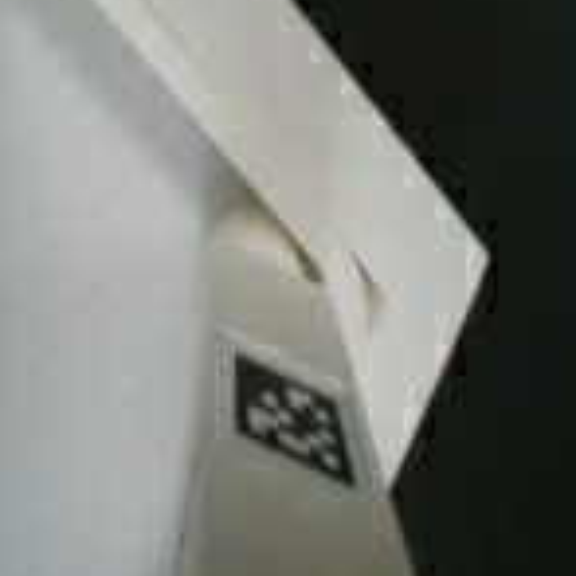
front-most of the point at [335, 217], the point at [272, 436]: The point at [272, 436]
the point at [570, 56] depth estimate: 197 mm
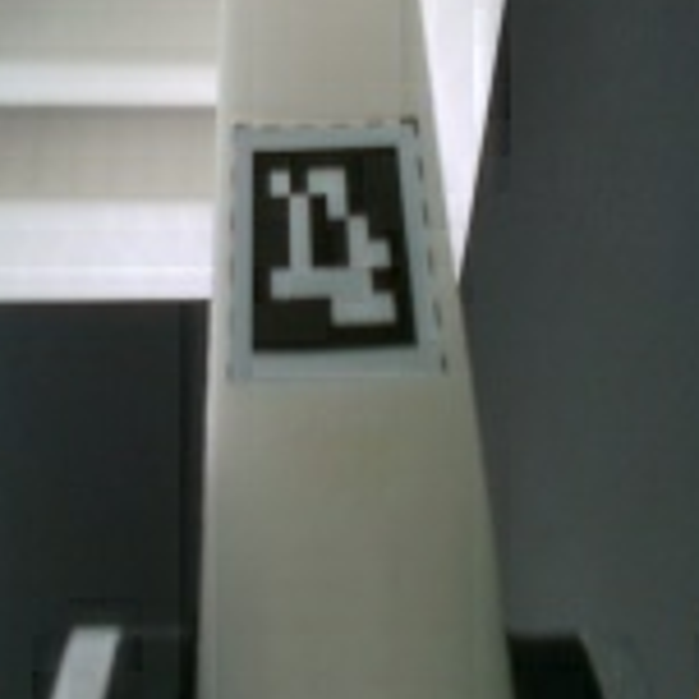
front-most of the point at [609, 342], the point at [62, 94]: The point at [62, 94]
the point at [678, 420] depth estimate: 295 mm
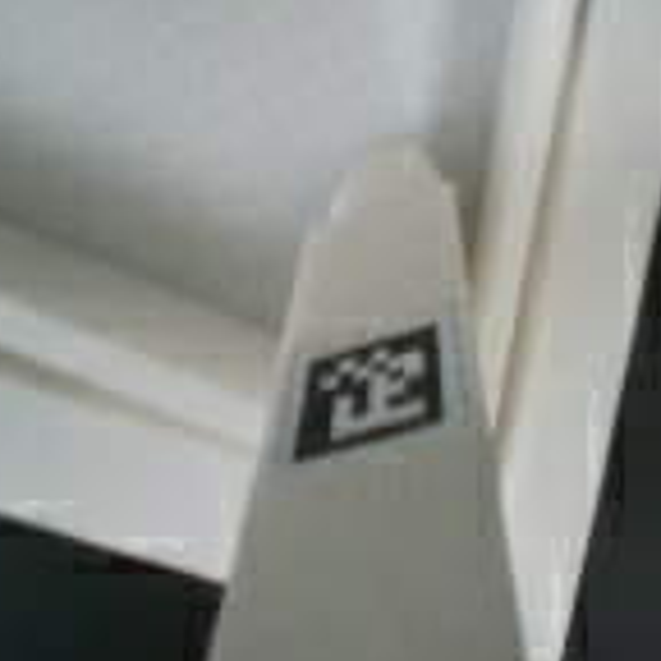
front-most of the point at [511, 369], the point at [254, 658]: The point at [254, 658]
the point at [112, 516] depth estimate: 172 mm
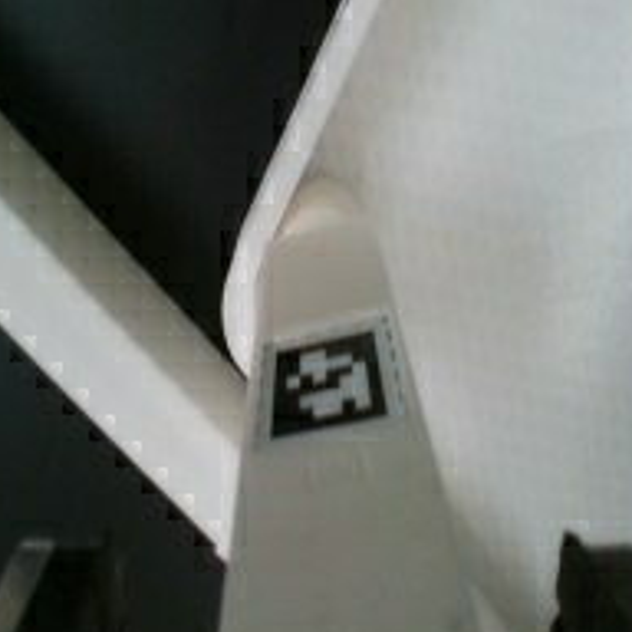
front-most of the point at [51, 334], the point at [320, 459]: The point at [320, 459]
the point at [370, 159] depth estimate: 174 mm
